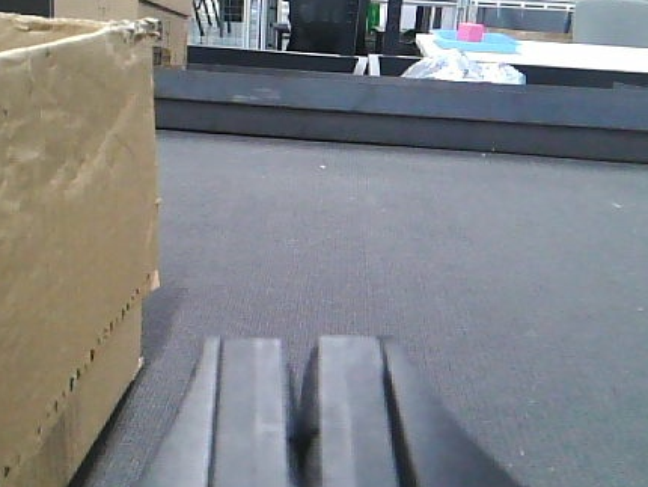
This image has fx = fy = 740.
Tell me the distance from the camera to the point at column 439, row 65. [inches] Tell me briefly. Answer: Depth: 71.6 inches.
Pick the nearer of the point at column 627, row 290 and the point at column 436, row 364. Answer in a sentence. Answer: The point at column 436, row 364 is the nearer one.
How far is the point at column 624, row 228 from me, looking through this camera, in inches? Tell me briefly. Answer: Maybe 27.7 inches.
From the camera's point of view, is the point at column 615, row 436 more than 37 inches away? (Y/N) Answer: N
